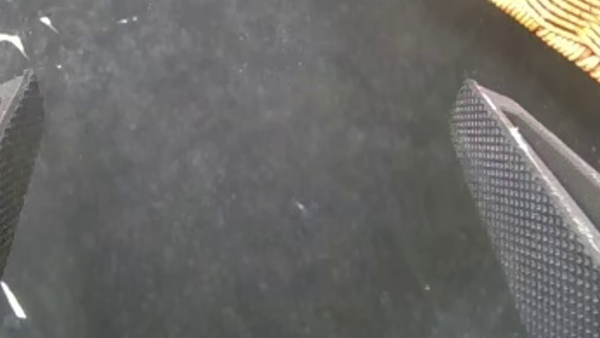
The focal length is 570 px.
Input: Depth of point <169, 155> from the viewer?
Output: Approximately 26.3 cm.
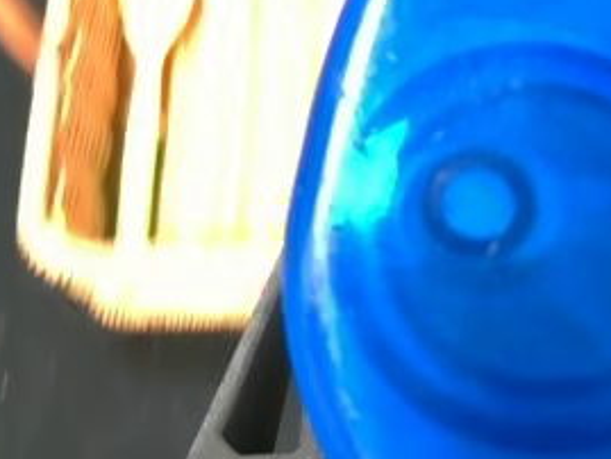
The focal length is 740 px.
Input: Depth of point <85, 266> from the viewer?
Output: Approximately 27.3 cm.
